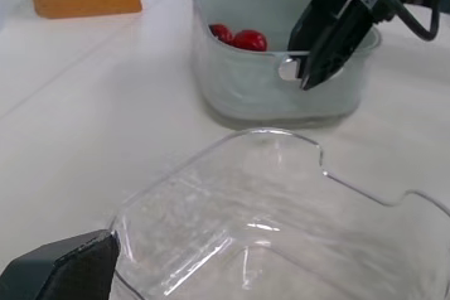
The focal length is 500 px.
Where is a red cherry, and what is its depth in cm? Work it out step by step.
Location: (248, 38)
Opposite edges: (234, 37), (266, 43)
Size in the image = sqrt((266 - 234)^2 + (43 - 37)^2) = 33 px
Real size: about 3.0 cm
Depth = focal length * real size / size in the image = 500 * 3.0 / 33 = 45.5 cm
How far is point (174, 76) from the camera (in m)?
0.475
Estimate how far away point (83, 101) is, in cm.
43.2
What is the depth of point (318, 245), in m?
0.334
